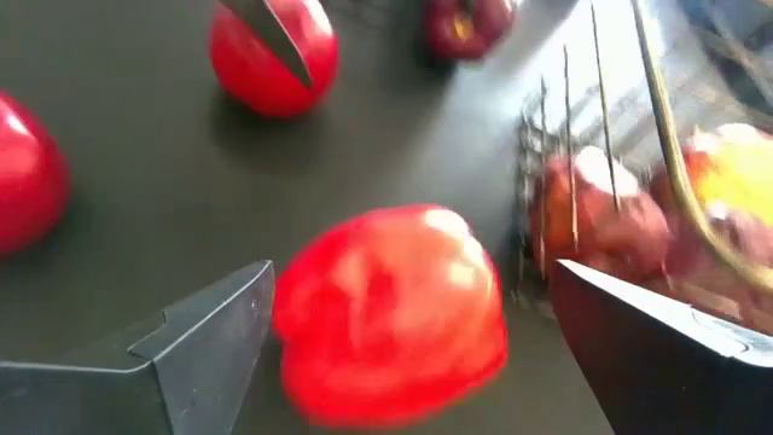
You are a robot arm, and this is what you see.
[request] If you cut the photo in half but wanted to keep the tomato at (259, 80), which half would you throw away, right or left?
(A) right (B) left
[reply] (A)
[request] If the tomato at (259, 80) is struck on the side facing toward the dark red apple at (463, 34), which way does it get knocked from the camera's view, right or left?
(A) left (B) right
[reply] (A)
